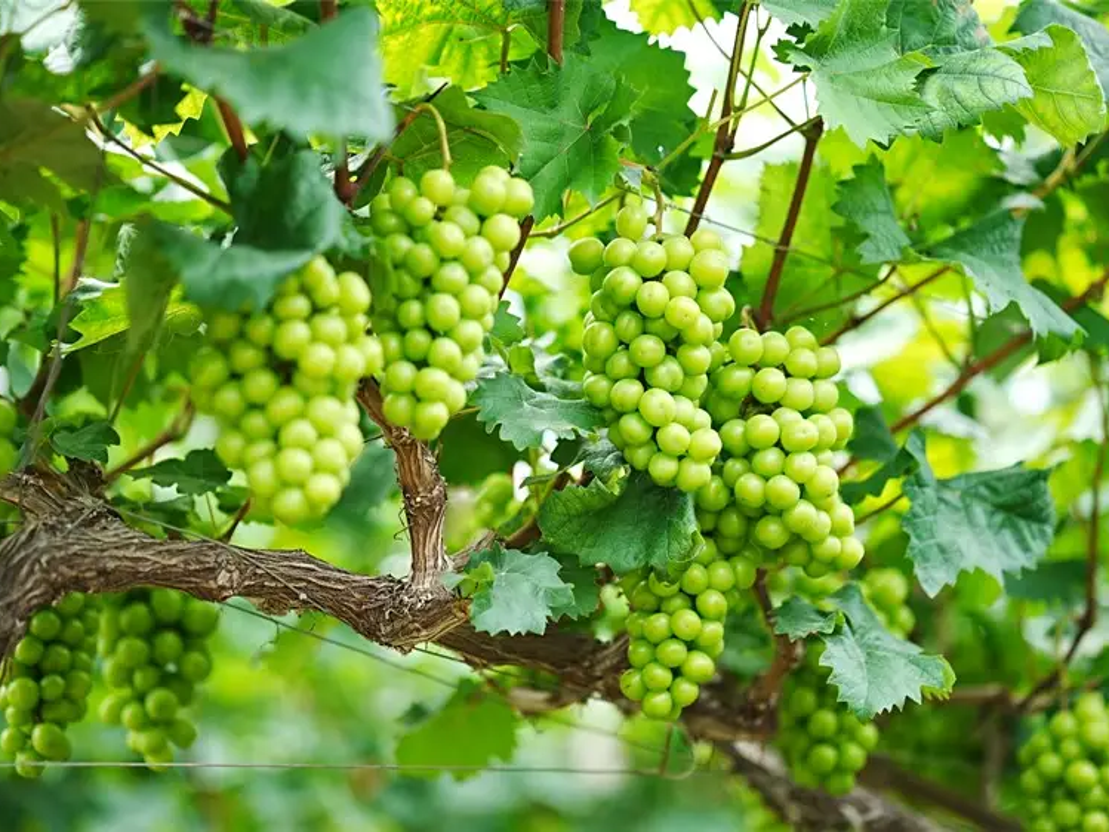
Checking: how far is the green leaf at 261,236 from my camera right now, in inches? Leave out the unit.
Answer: 38.9
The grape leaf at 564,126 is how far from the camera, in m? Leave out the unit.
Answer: 1.121
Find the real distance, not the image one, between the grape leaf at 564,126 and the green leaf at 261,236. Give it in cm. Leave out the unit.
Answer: 21.2
